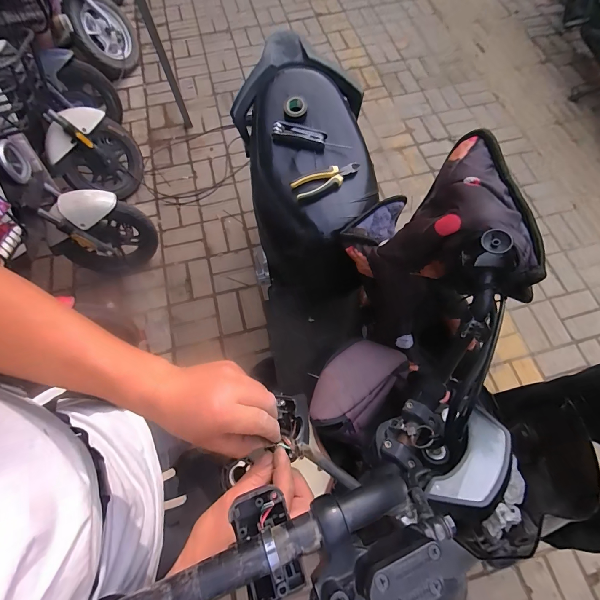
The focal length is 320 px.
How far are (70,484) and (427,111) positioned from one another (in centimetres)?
218.5

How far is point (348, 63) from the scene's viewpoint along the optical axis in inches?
80.14

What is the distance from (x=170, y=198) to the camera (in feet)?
5.266

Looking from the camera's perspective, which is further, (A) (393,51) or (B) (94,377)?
(A) (393,51)

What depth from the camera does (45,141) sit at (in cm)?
129.5

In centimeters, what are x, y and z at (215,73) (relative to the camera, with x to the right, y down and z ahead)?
(-52.5, -139.9, 199.9)

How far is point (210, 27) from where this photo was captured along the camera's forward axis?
7.219 feet

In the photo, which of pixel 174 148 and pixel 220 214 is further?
pixel 174 148

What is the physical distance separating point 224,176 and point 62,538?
1634 millimetres

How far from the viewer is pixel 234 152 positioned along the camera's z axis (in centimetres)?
171.3

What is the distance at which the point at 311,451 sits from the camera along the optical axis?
31.7 cm

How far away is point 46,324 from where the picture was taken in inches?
11.15

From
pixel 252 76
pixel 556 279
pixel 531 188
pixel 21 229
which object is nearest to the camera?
pixel 252 76

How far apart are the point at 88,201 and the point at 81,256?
326 mm

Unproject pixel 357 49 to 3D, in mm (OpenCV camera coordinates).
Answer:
(368, -1598, 2064)

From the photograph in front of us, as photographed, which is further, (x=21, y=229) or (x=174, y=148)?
(x=174, y=148)

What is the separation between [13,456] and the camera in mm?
251

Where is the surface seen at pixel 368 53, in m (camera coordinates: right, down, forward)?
(0.429, -1.554, 2.035)

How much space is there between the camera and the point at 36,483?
0.260 m

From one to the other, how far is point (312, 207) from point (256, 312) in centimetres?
75.2

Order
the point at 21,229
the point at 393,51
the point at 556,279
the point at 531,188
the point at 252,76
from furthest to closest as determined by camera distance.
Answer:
the point at 393,51
the point at 531,188
the point at 556,279
the point at 21,229
the point at 252,76

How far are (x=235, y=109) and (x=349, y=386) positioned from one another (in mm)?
697

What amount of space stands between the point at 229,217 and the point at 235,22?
165.0 centimetres
